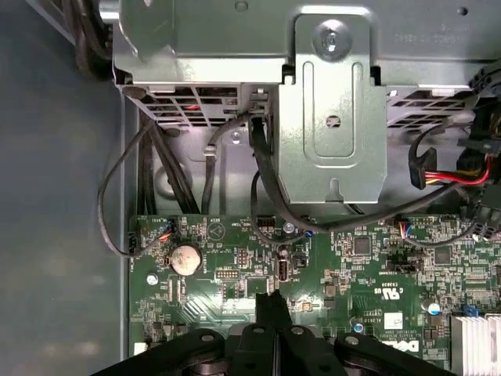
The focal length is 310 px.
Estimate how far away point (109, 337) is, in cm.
18.9
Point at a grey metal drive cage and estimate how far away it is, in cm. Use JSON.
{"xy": [332, 117], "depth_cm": 13.7}
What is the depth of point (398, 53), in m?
0.138
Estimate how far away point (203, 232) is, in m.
0.215
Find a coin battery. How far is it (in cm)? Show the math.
Location: (186, 256)
Endpoints: (174, 271), (196, 249)
Size in the image = sqrt((196 - 174)^2 + (271 - 249)^2) = 31 px
True size ≈ 2.1 cm
Depth = focal length * true size / size in the image = 310 * 2.1 / 31 = 21.0 cm
